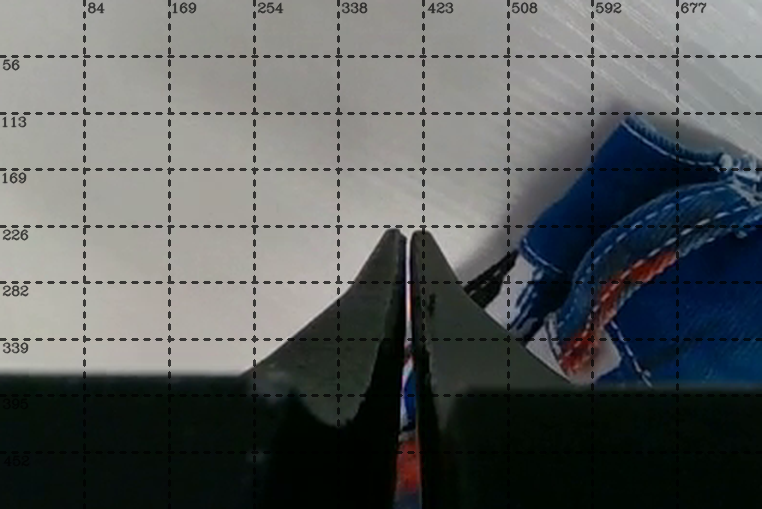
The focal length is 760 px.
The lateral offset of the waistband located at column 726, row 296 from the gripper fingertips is 6.4 centimeters to the right.
